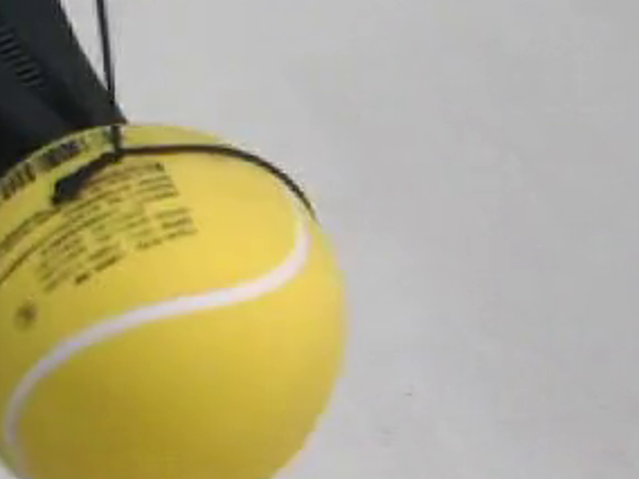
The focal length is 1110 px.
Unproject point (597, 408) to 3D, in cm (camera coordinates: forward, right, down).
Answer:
(42.4, 10.3, 6.3)

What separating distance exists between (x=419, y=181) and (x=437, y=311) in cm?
9.7

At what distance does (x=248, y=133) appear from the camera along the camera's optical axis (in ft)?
1.872

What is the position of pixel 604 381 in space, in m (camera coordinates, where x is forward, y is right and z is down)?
(0.437, 0.108, 0.055)

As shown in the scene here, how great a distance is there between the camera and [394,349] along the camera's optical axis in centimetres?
44.4

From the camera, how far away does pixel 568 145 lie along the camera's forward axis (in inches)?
22.66

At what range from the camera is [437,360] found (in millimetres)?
439

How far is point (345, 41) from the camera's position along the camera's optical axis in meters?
0.657

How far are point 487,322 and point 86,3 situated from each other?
13.63 inches

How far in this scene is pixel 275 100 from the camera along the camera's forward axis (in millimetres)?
599

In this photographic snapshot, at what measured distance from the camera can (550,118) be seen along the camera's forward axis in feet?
1.952

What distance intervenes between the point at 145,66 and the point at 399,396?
0.286 metres

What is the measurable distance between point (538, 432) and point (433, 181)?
0.166 metres

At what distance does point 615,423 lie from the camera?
418 mm
